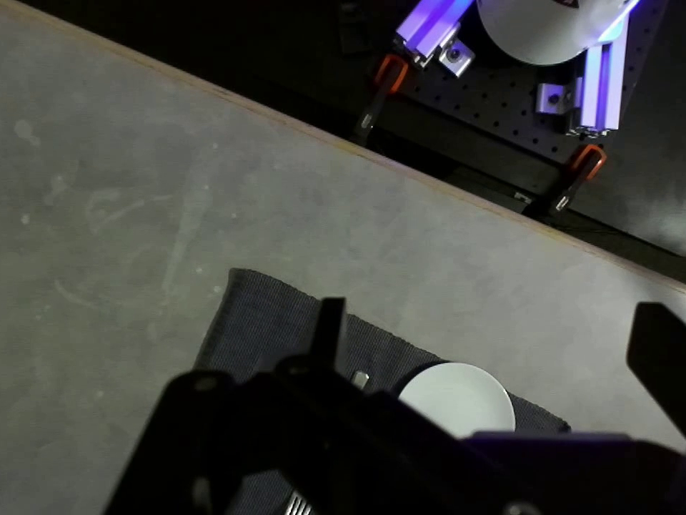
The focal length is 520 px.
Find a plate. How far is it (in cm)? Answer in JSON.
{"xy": [464, 398], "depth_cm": 59.6}
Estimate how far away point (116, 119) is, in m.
0.591
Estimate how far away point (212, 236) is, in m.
0.596
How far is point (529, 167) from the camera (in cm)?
63.5
